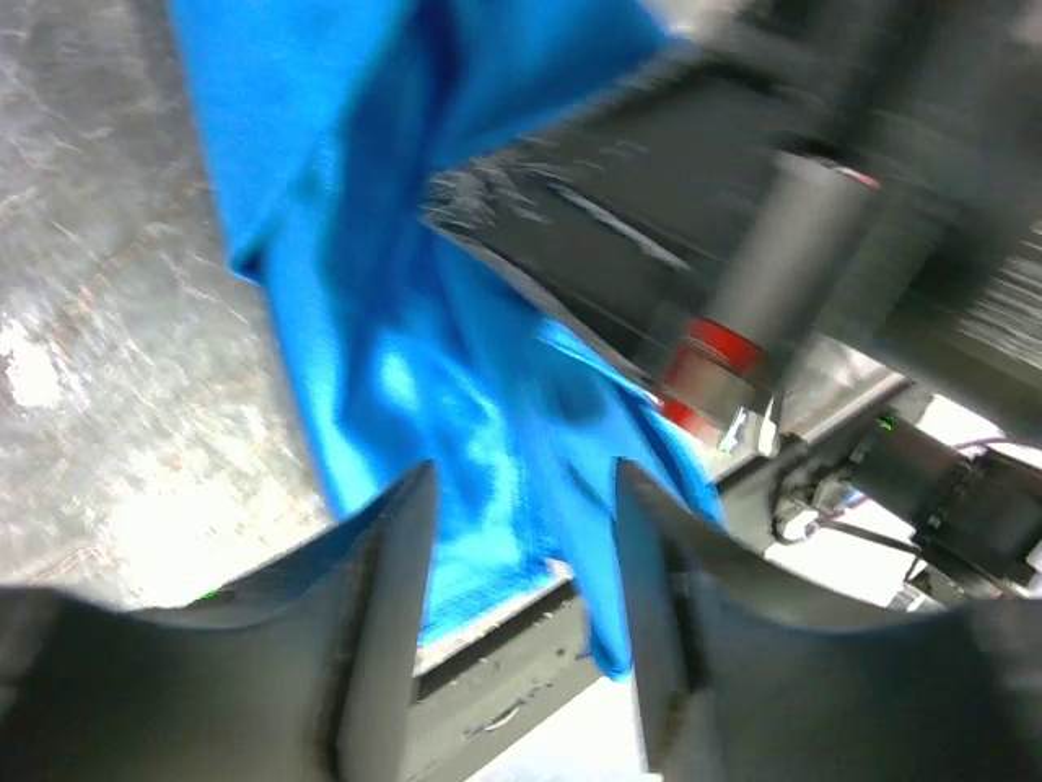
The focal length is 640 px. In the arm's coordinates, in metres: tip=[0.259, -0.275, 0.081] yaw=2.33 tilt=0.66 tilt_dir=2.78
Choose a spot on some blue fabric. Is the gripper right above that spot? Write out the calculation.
Blue fabric: at (334, 105)
Going straight down, the gripper lands at: (402, 356)
Gap right in the picture ≈ -0.010 m
Gap up in the picture ≈ 0.073 m
Picture right, in the arm's axes = (cos(yaw), sin(yaw)) = (cos(2.33), sin(2.33)) = (-0.688, 0.725)
Picture up, in the arm's axes = (-sin(yaw), cos(yaw)) = (-0.725, -0.688)
Move = gap right · picture right + gap up · picture up = -0.010 · (-0.688, 0.725) + 0.073 · (-0.725, -0.688) = (-0.046, -0.057) m
Target = tip + move = (0.259, -0.275) + (-0.046, -0.057) = (0.213, -0.332) m
Length of the move = √((-0.046)² + (-0.057)²) = 0.073 m
Lined up (within 0.02 m)? 0.073 ≥ 0.02, so no
